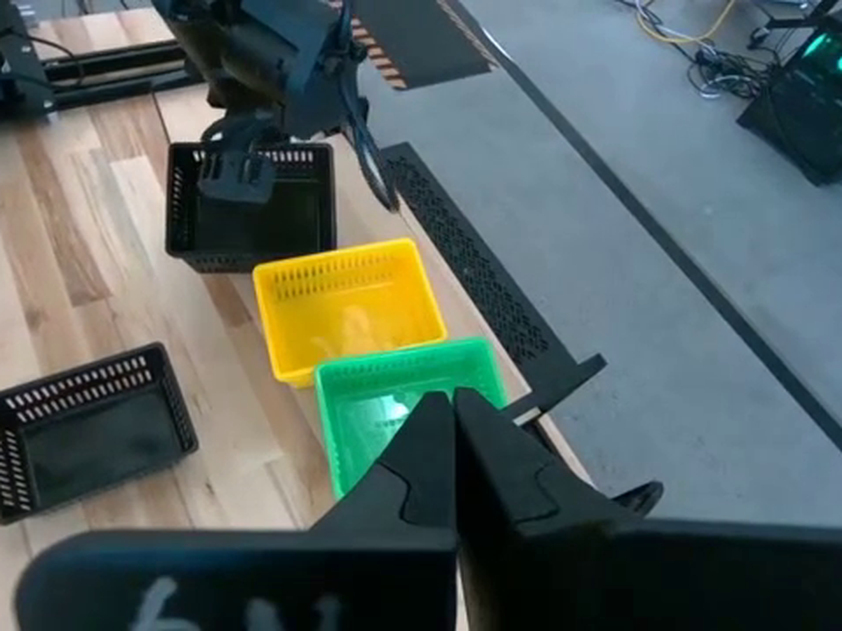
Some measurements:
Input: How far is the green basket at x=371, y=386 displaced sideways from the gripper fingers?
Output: 2.7 cm to the left
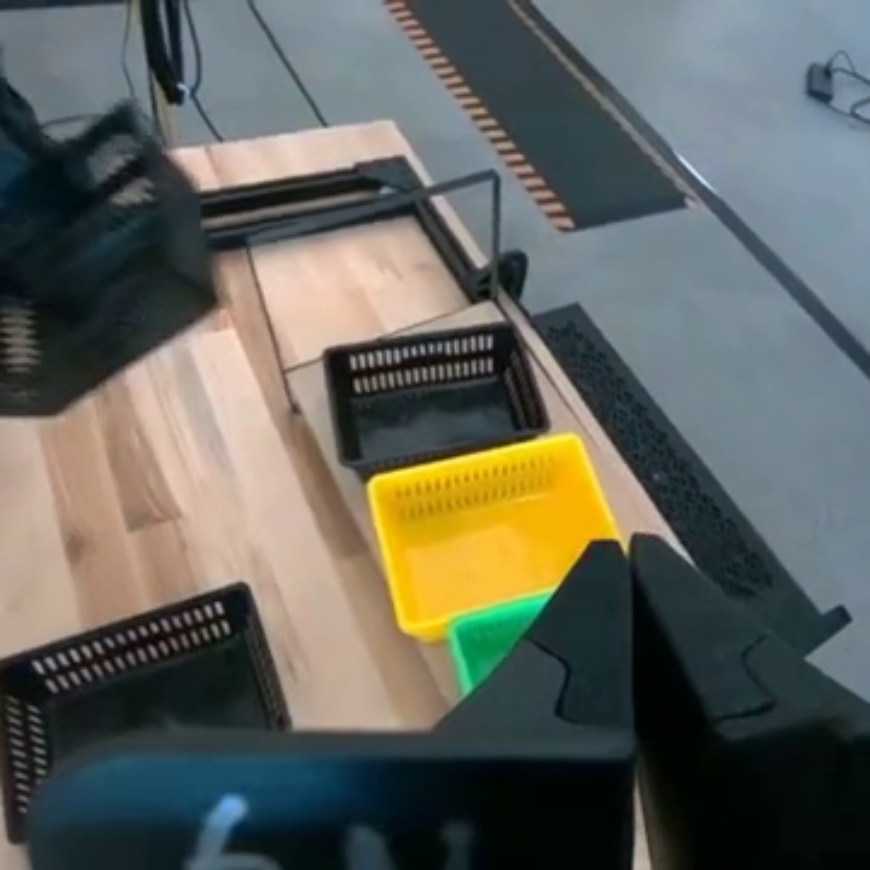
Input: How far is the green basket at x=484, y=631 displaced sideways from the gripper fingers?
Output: 4.6 cm to the left
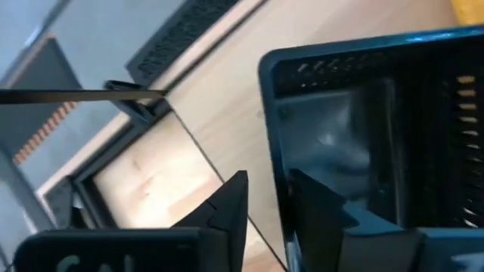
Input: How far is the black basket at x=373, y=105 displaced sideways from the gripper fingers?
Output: 6.6 cm to the right
